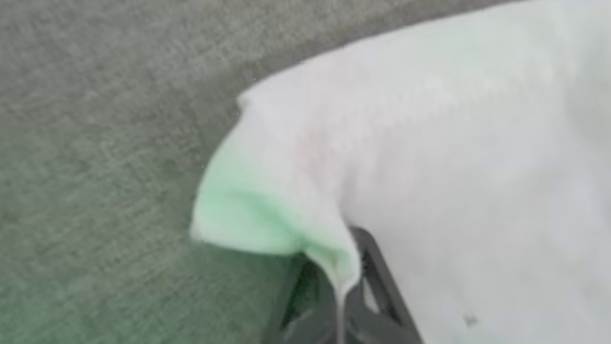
Measured from the camera, pixel (x=59, y=77) is 107 millimeters away.
Measured from the camera, pixel (x=226, y=301) is 114 millimeters away.
Measured from the camera, pixel (x=126, y=86) is 110 millimeters away.
Measured from the camera, pixel (x=85, y=258) is 106 millimeters away.
Measured from the camera, pixel (x=36, y=304) is 104 millimeters away.
Measured from the camera, pixel (x=170, y=240) is 111 millimeters away.
Looking through the camera, pixel (x=253, y=312) is about 116 millimeters away.
